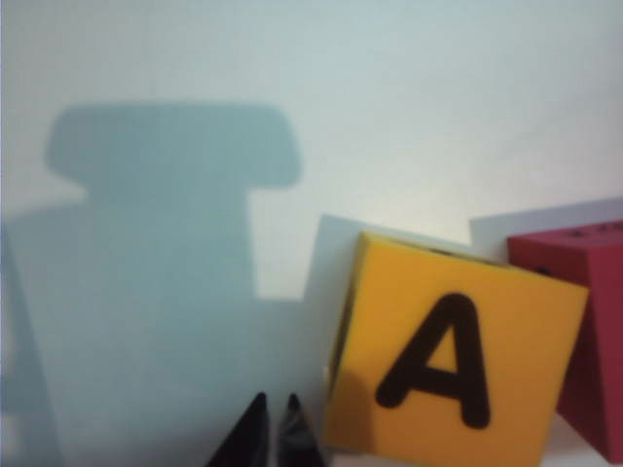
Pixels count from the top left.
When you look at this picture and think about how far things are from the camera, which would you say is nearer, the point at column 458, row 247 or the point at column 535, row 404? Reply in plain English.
Of the point at column 458, row 247 and the point at column 535, row 404, nearest the camera position is the point at column 535, row 404.

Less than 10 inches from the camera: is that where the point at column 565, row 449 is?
Yep.

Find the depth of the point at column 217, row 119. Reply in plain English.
The point at column 217, row 119 has a depth from the camera of 6.0 inches.

